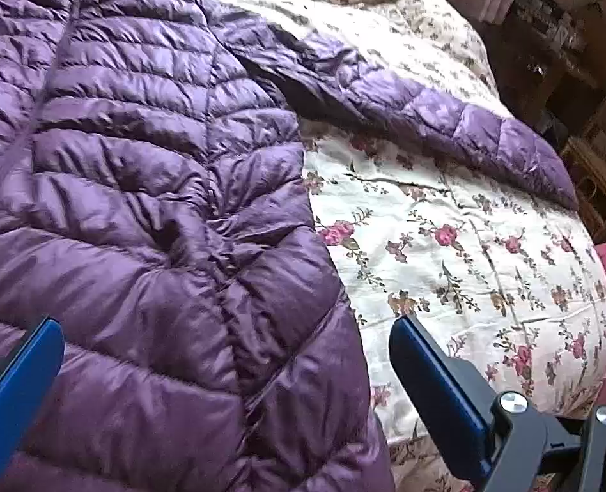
Input: What's the distance between the point at (528, 124) and the point at (388, 438)?
[1] 470.3 centimetres [2] 161.6 centimetres [3] 802.4 centimetres [4] 275.7 centimetres
Output: 2
Input: Which one is more in the foreground, the point at (145, 13) or the point at (519, 62)?
[1] the point at (519, 62) [2] the point at (145, 13)
Output: 2
Input: what is distance between the point at (145, 13) and the point at (519, 62)
[1] 344.8 centimetres [2] 158.5 centimetres [3] 750.0 centimetres
Output: 2
Input: Taking depth into account, what's the distance between the point at (458, 264) and the point at (70, 414)?
[1] 14.5 centimetres [2] 51.6 centimetres [3] 97.3 centimetres [4] 27.3 centimetres
Output: 4
Input: which is nearer, the point at (388, 438) or the point at (458, 264)
[1] the point at (458, 264) [2] the point at (388, 438)
Output: 2
